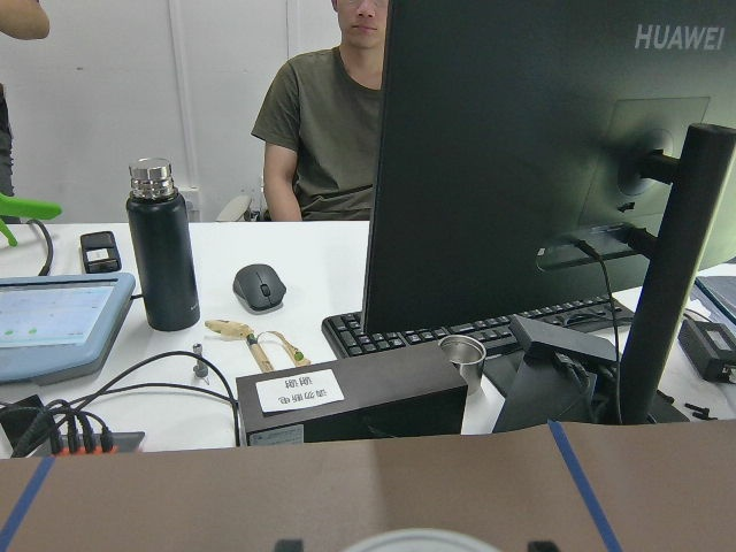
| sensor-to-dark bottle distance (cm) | 64.7 |
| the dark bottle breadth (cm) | 6.8 |
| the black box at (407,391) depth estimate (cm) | 53.7 |
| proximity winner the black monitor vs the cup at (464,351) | black monitor |
